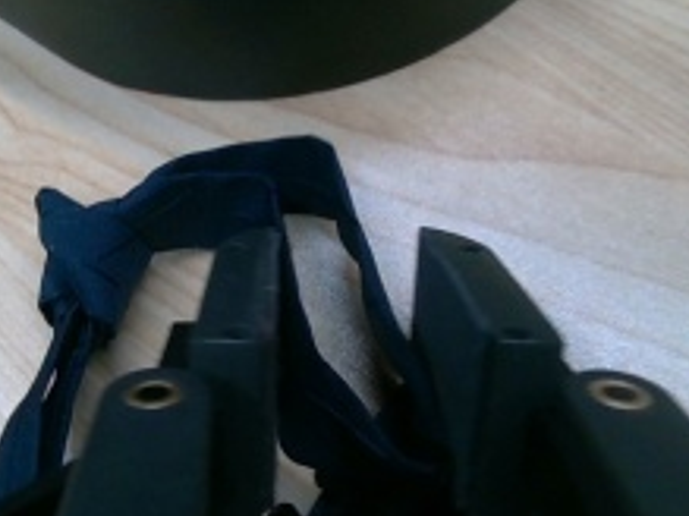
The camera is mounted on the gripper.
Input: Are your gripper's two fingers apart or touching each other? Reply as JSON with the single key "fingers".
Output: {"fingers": "apart"}
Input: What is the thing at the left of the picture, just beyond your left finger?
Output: a knot in dark blue fabric
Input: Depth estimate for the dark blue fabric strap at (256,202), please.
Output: 10.7 centimeters
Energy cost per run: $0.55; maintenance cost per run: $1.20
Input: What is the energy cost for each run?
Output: The energy cost is $0.55 per run.
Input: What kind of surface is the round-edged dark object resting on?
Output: a light wood-grain surface
